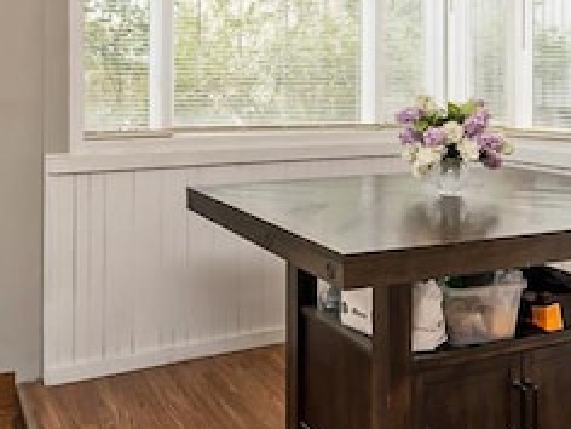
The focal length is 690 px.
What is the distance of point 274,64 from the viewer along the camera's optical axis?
11.7 ft

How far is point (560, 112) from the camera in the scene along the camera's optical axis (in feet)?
11.3

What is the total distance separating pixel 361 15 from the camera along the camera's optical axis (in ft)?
12.4

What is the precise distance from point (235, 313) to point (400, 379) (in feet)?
5.49

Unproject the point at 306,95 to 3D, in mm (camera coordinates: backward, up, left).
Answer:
(-3674, 653, -101)

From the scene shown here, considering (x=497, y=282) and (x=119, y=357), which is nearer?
(x=497, y=282)

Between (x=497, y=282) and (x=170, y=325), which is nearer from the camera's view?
(x=497, y=282)

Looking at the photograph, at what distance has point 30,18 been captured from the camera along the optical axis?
2864 mm

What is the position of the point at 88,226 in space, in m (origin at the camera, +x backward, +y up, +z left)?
(-3.10, -0.04, 0.91)

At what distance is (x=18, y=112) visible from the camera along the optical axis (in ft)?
9.56

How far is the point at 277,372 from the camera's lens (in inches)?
131

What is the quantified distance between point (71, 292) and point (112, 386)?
1.48 feet

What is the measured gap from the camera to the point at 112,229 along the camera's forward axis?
3166 millimetres

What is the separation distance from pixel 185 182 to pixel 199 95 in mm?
444

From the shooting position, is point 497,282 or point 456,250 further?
point 497,282

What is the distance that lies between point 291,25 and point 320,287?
167 centimetres

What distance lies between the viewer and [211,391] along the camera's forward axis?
310 centimetres

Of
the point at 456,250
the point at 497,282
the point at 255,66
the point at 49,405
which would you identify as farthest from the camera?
the point at 255,66

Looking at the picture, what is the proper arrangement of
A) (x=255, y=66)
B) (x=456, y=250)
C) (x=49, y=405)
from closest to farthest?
(x=456, y=250) < (x=49, y=405) < (x=255, y=66)

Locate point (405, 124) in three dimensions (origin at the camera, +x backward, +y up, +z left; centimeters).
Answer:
(-244, 33, -41)

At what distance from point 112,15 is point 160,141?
0.64 m

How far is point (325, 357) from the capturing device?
7.63 feet

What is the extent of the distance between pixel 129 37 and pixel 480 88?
6.47ft
